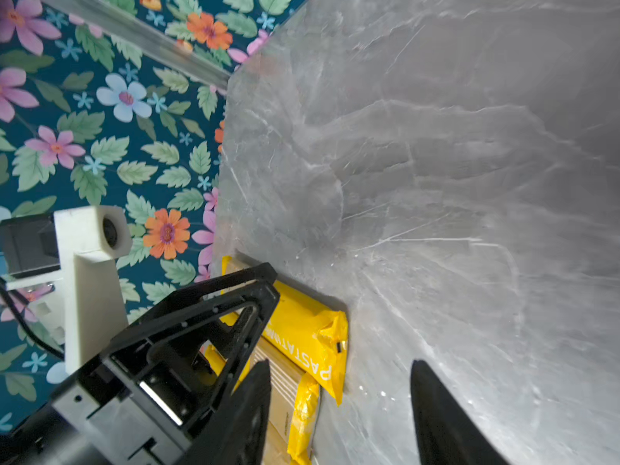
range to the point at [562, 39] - 17 cm
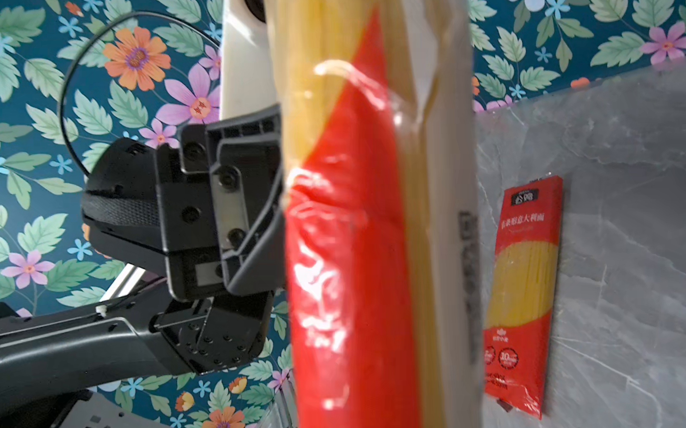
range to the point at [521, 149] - 53 cm
